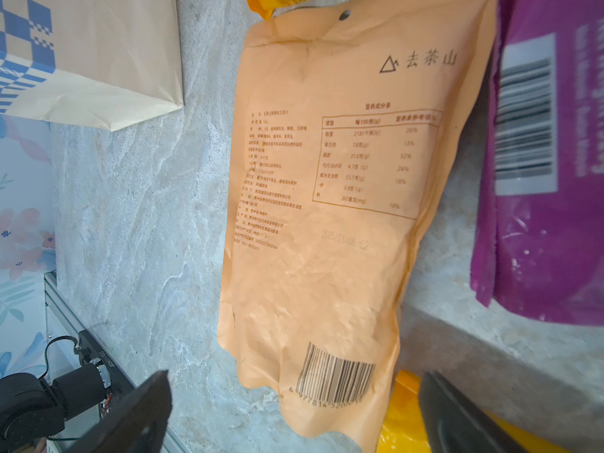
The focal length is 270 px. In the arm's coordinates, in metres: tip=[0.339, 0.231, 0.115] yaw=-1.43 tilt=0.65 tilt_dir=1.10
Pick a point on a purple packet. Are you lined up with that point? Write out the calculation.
Purple packet: at (592, 161)
Where the gripper would land if lowered vertically: (358, 325)
Error right in the image ≈ 0.078 m
Error up in the image ≈ 0.074 m
Image right, in the arm's axes = (cos(yaw), sin(yaw)) = (cos(-1.43), sin(-1.43)) = (0.140, -0.990)
Image up, in the arm's axes = (-sin(yaw), cos(yaw)) = (0.990, 0.140)
Move = error right * image right + error up * image up = 0.078 * (0.140, -0.990) + 0.074 * (0.990, 0.140) = (0.084, -0.067) m
Goal = tip + move = (0.339, 0.231) + (0.084, -0.067) = (0.423, 0.164) m
Distance to move = sqrt(0.084^2 + (-0.067)^2) = 0.107 m
Lined up (within 0.02 m)? 0.107 >= 0.02, so no
